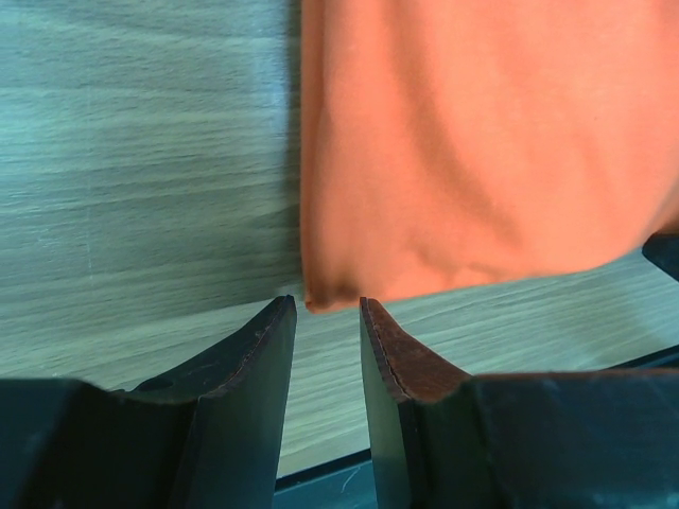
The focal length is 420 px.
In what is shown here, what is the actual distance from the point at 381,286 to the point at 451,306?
0.06 meters

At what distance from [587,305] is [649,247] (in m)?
0.06

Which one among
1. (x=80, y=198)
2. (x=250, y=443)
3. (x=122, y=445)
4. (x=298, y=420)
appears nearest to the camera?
(x=122, y=445)

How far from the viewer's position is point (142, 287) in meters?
0.13

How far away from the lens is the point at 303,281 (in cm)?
15.8

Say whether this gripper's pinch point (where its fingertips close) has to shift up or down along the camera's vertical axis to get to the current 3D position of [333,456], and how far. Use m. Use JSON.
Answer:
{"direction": "down", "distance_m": 0.105}

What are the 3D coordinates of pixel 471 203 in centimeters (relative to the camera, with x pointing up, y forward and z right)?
(2.0, 14.2, 4.4)

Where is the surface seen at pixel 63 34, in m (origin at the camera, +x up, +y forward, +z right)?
(0.048, 0.088, -0.060)

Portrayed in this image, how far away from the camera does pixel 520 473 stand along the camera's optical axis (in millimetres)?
29

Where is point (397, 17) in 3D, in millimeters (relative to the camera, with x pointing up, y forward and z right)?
(61, 104, 14)

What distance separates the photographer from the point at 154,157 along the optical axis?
0.361 feet

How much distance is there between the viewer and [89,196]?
109mm

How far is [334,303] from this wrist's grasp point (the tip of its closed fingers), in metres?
0.005

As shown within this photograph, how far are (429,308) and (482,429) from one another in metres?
0.17

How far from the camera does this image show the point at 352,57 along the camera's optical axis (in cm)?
10.6

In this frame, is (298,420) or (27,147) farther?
(298,420)

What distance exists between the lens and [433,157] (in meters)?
0.13

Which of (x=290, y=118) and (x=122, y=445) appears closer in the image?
(x=122, y=445)

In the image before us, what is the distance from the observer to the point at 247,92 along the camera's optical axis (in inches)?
4.29

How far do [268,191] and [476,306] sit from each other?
0.430 ft

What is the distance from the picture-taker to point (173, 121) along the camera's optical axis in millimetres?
106

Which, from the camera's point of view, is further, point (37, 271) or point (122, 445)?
point (37, 271)

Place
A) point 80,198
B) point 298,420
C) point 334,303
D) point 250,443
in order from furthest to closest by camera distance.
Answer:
point 298,420
point 334,303
point 80,198
point 250,443

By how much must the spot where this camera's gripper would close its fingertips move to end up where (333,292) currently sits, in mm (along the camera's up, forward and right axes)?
(5, 0, 3)

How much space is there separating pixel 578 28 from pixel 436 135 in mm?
58

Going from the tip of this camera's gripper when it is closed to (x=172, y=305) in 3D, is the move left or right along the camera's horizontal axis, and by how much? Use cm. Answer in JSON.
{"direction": "left", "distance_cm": 5.2}

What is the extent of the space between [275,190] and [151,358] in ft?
0.26
